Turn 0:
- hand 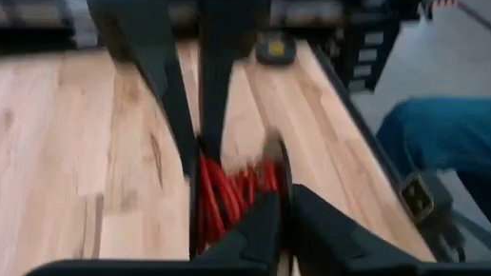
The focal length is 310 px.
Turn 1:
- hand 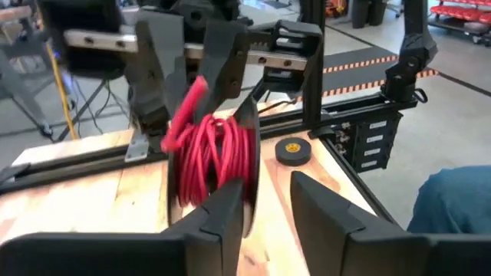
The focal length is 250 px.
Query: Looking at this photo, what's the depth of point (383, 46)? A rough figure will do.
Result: Approximately 3085 millimeters
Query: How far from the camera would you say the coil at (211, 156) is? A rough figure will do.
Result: Approximately 111 millimeters
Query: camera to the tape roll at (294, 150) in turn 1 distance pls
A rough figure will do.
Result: Approximately 533 millimeters
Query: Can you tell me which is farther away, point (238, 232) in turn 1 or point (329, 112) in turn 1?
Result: Point (329, 112) in turn 1
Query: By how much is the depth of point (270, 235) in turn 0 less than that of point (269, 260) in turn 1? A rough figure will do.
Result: 299 millimeters
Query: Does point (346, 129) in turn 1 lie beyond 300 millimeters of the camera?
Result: Yep
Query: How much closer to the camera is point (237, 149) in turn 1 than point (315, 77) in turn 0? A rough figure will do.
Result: 453 millimeters
